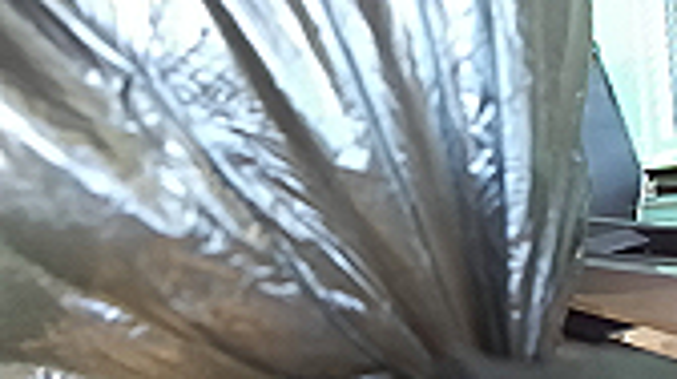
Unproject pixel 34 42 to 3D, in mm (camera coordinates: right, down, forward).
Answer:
(-78, -38, 93)

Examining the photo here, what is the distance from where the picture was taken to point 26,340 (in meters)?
0.12

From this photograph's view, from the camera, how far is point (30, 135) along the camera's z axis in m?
0.10

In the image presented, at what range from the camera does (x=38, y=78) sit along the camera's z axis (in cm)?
9.4

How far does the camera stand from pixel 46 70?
3.75 inches

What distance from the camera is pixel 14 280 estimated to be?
0.351 feet

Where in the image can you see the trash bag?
(332, 191)

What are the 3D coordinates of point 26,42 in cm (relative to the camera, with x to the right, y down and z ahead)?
(-8.0, -3.8, 9.3)

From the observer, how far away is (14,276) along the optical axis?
0.11 meters

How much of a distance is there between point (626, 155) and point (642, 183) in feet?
0.41

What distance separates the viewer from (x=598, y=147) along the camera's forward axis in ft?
1.86

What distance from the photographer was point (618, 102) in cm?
63.3

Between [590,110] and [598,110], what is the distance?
0.068 ft
